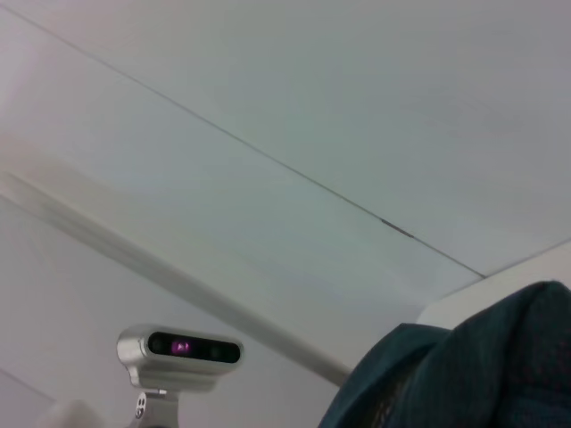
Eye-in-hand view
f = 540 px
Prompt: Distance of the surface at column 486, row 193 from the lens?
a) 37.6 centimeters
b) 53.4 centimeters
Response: b

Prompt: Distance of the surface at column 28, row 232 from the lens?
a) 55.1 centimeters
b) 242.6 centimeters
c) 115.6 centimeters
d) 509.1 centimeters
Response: c

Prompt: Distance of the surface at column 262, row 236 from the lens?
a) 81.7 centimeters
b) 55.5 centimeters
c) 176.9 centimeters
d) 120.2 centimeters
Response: a

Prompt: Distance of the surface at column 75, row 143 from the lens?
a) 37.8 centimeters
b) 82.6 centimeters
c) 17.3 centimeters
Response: b

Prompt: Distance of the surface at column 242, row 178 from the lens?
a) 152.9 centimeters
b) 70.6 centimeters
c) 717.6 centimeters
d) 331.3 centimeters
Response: b

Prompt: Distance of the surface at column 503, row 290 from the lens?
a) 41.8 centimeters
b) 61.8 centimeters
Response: b

